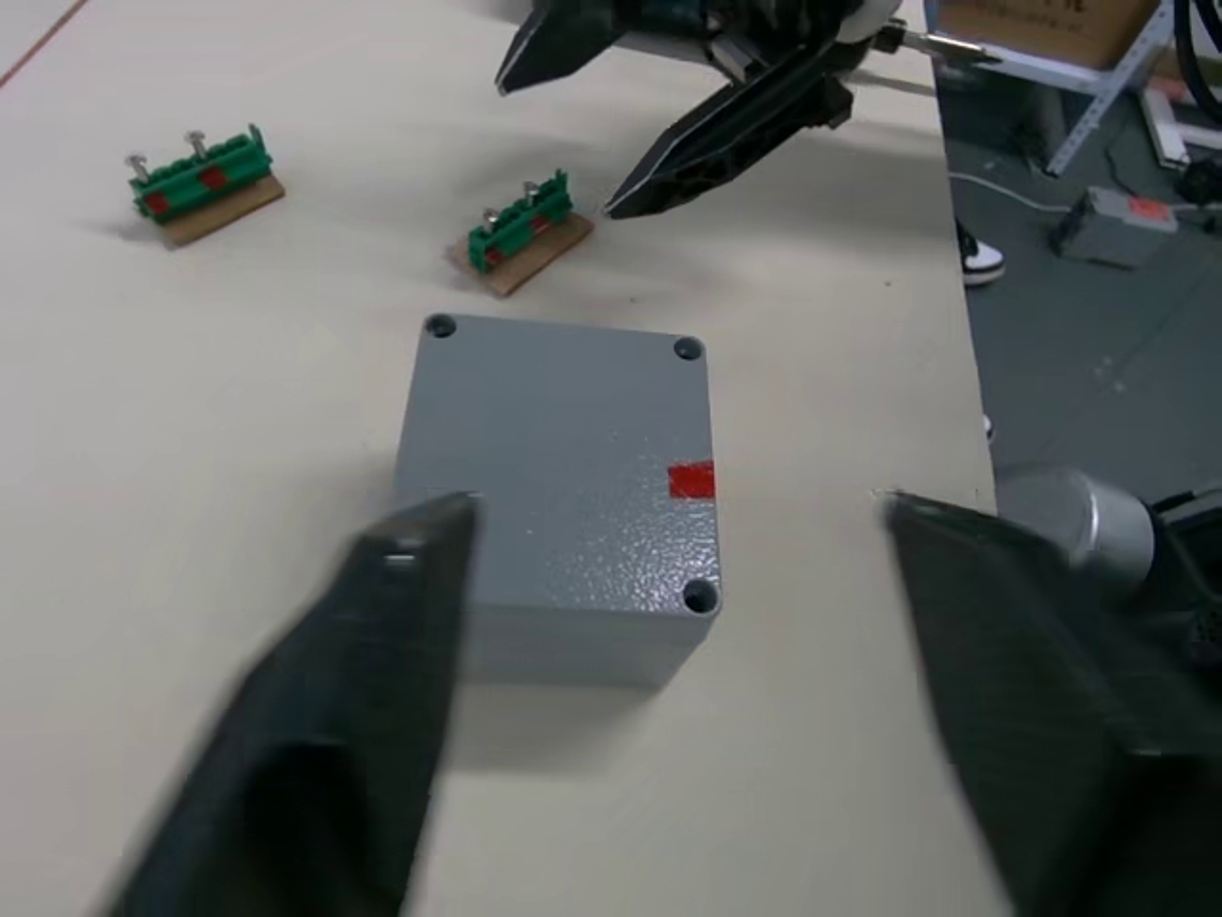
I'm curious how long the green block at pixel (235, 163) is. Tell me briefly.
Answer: 4.7 cm.
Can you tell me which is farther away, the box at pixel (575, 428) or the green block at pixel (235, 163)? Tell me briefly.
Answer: It's the green block.
